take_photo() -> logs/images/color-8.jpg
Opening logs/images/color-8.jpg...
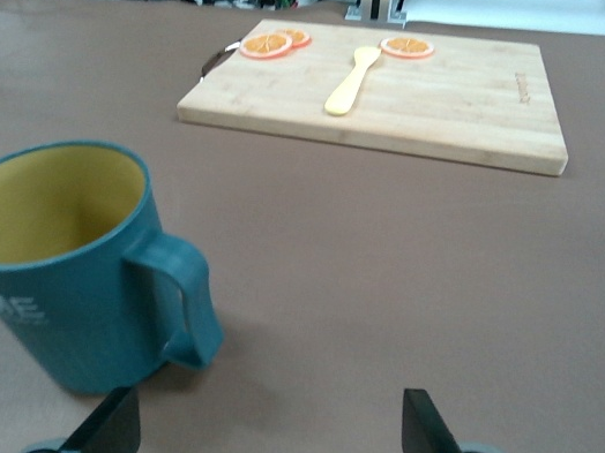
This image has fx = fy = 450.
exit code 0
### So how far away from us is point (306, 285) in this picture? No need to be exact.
27 centimeters

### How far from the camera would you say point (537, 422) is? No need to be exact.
21 centimeters

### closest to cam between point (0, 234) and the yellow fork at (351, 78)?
point (0, 234)

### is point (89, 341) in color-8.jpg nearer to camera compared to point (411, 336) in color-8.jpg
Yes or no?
yes

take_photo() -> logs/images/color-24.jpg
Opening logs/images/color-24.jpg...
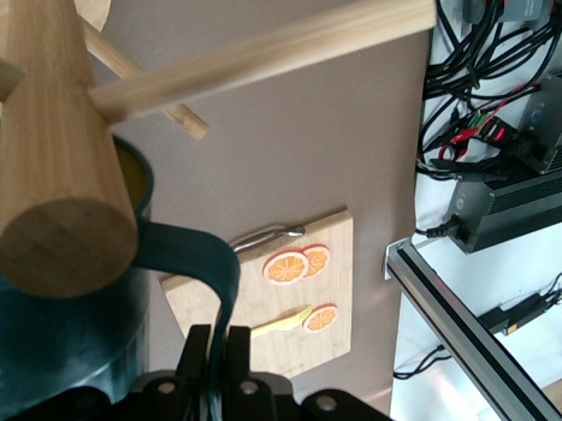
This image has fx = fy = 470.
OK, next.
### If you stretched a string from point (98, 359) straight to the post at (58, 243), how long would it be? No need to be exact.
5 centimeters

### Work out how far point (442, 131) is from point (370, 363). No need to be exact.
51 centimeters

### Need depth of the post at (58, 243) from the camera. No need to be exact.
8 centimeters

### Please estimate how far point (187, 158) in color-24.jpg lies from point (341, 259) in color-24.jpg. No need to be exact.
27 centimeters

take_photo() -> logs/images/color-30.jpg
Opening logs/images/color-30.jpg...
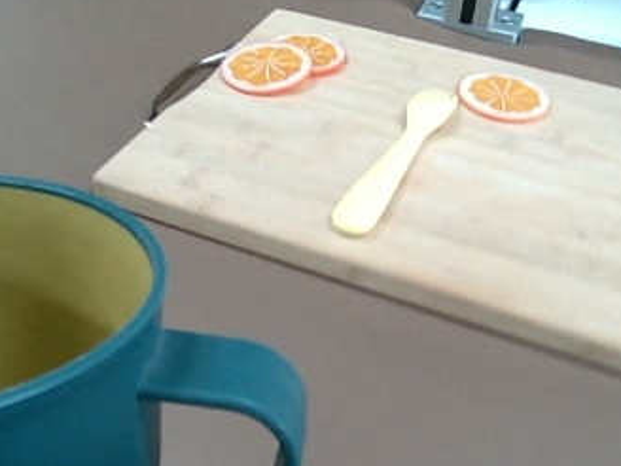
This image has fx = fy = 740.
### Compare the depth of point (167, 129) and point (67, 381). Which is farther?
point (167, 129)

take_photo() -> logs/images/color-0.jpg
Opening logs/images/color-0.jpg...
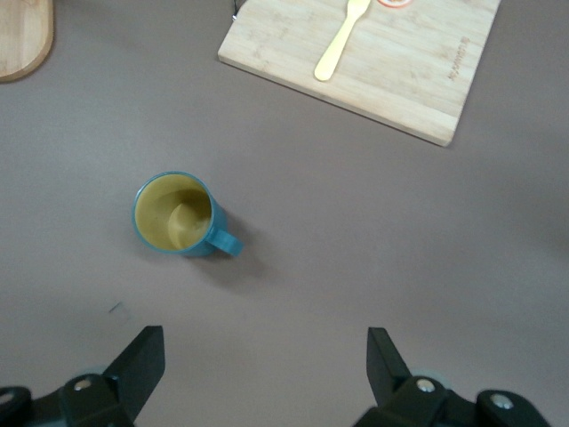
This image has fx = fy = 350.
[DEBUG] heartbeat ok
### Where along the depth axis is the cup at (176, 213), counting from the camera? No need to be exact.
43 centimeters

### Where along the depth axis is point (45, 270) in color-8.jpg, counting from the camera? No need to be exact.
16 centimeters

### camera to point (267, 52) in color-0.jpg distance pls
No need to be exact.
46 centimeters

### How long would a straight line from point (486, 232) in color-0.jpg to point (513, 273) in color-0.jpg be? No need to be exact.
6 centimeters

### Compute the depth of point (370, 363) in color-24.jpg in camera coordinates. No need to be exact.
91 centimeters

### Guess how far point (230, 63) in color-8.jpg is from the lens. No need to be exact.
47 centimeters

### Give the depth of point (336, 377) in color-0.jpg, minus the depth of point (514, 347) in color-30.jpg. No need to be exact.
6 centimeters

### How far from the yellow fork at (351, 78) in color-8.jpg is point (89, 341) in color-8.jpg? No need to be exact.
34 centimeters

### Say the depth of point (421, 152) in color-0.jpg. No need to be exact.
45 centimeters

